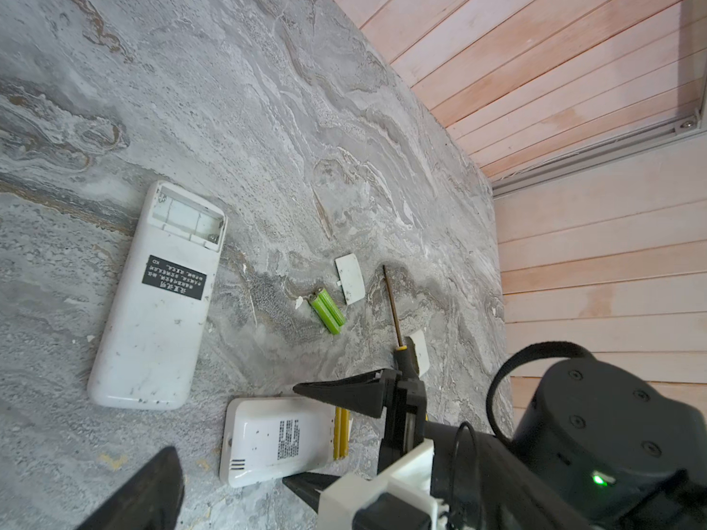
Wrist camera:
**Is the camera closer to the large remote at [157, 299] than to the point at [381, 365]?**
Yes

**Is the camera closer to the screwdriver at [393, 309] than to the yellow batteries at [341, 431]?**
No

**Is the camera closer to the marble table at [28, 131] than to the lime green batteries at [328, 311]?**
Yes

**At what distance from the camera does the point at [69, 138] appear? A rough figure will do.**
Around 18 centimetres

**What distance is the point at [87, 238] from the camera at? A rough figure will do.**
Around 18 centimetres

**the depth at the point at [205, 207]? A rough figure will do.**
Around 23 centimetres

